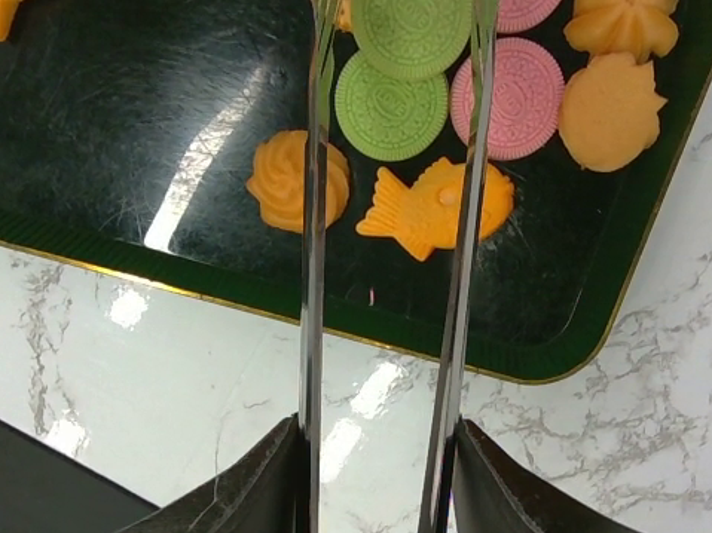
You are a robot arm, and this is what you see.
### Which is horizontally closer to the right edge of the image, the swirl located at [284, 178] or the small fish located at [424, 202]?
the small fish

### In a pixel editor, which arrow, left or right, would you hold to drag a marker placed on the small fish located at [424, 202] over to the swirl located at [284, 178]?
left

